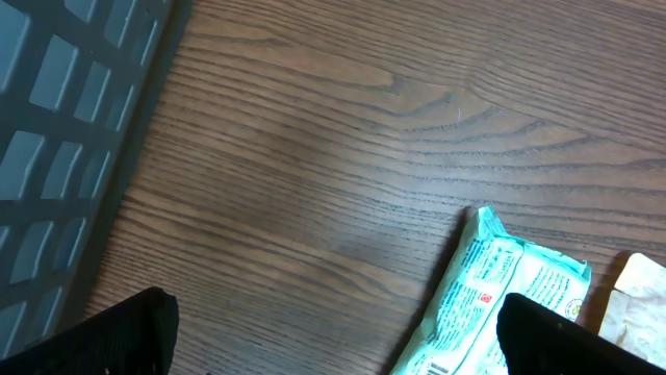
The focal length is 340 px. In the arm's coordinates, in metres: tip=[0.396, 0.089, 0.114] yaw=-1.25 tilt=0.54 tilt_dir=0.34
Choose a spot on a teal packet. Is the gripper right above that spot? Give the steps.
Teal packet: pixel (501, 265)
Where the gripper would land: (335, 258)
Offset right in the picture ≈ 0.091 m
Offset up in the picture ≈ 0.000 m
Picture right, in the arm's axes = (cos(yaw), sin(yaw)) = (cos(-1.25), sin(-1.25)) = (0.315, -0.949)
Picture up, in the arm's axes = (-sin(yaw), cos(yaw)) = (0.949, 0.315)
Move = offset right × picture right + offset up × picture up = 0.091 × (0.315, -0.949) + 0.000 × (0.949, 0.315) = (0.029, -0.086) m
Target = tip + move = (0.396, 0.089) + (0.029, -0.086) = (0.425, 0.003) m
Length of the move = √(0.029² + (-0.086)²) = 0.091 m
Lined up (within 0.02 m)? 0.091 ≥ 0.02, so no
